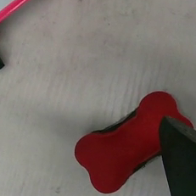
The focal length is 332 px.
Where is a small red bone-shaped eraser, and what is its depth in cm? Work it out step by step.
Position in the image: (127, 143)
Opposite edges: (88, 172), (177, 107)
Span in pixels = sqrt((177 - 88)^2 + (172 - 107)^2) = 110 px
True span: about 6.9 cm
Distance from the camera = focal length * true span / span in pixels = 332 * 6.9 / 110 = 20.8 cm
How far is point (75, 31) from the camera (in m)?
0.24
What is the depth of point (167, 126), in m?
0.14
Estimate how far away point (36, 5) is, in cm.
25.1
